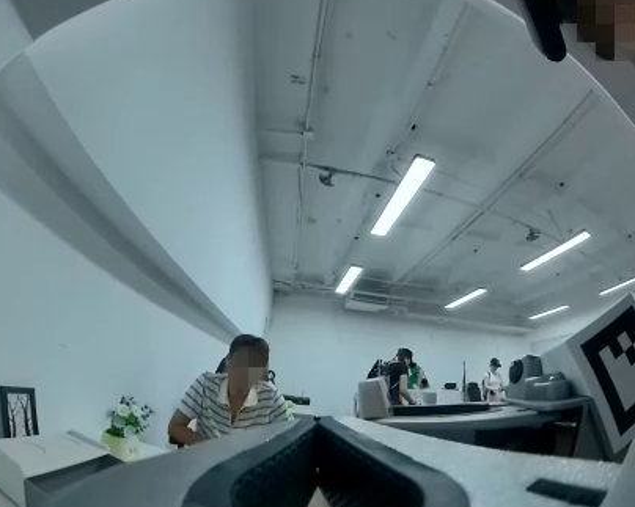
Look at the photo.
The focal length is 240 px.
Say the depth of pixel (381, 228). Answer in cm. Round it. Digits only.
287

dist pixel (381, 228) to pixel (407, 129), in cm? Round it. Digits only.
116

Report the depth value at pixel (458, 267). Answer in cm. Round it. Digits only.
397

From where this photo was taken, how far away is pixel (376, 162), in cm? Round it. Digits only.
245

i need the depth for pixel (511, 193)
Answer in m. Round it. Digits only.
2.50

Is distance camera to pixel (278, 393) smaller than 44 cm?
nope

